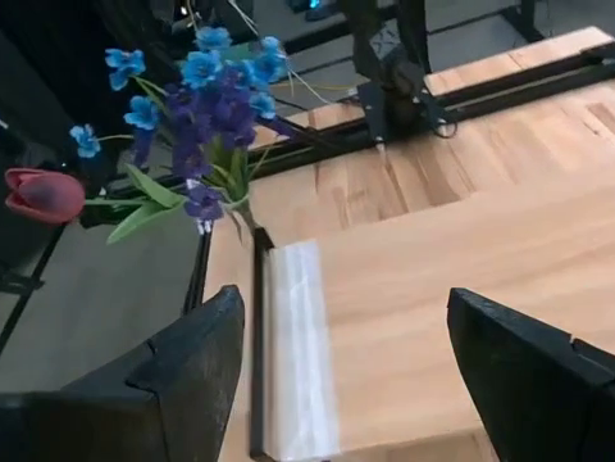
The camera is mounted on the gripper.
Query: How far from the camera would you say point 37,320 is?
Result: roughly 1.94 meters
Query: How far from the camera would you say point 21,262 is?
Result: roughly 2.27 meters
Query: How far from the camera would you say point 598,307 is?
Result: roughly 0.29 meters
Query: How far from the camera would you say point 44,64 is?
Result: roughly 2.32 meters
Query: How far from the camera would you say point 592,298 is?
Result: roughly 0.29 meters
Query: How far from the camera would you say point 452,28 is?
Result: roughly 2.80 meters
Query: Depth reading at point 592,218?
Result: roughly 0.34 meters
Query: What is the true 3D distance from point 598,307 to point 44,64?
Result: roughly 2.82 meters
